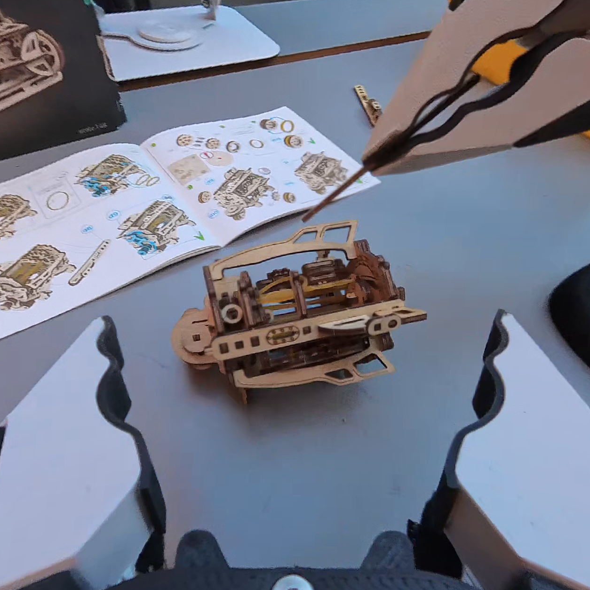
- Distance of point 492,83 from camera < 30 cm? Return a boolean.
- false
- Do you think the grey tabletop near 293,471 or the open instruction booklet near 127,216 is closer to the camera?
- The grey tabletop, by the look of it.
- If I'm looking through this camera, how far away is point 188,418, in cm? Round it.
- About 19 cm.
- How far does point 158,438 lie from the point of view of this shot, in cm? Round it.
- I'd estimate 18 cm.
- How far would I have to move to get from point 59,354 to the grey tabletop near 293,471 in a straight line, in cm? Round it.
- That's roughly 14 cm.
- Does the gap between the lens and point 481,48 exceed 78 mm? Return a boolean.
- true
